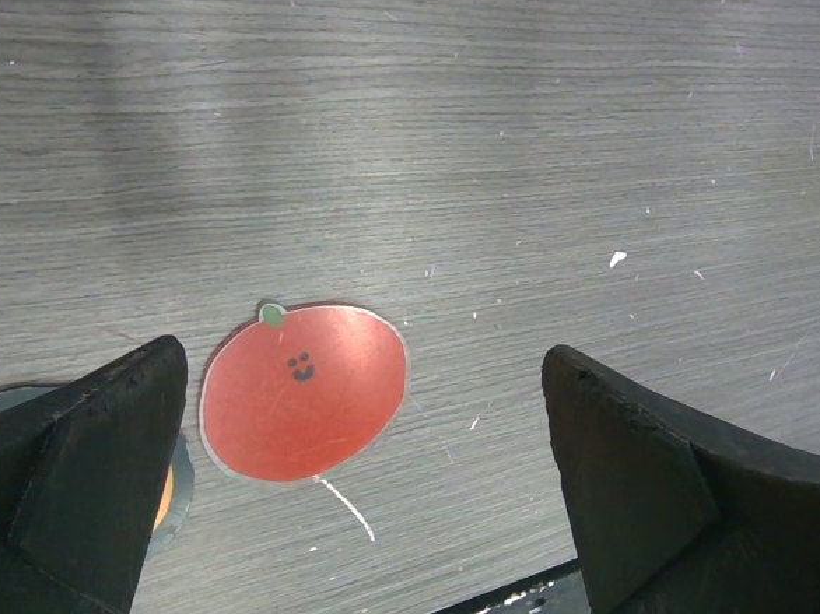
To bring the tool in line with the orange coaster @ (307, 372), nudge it left.
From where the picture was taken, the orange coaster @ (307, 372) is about nine inches away.
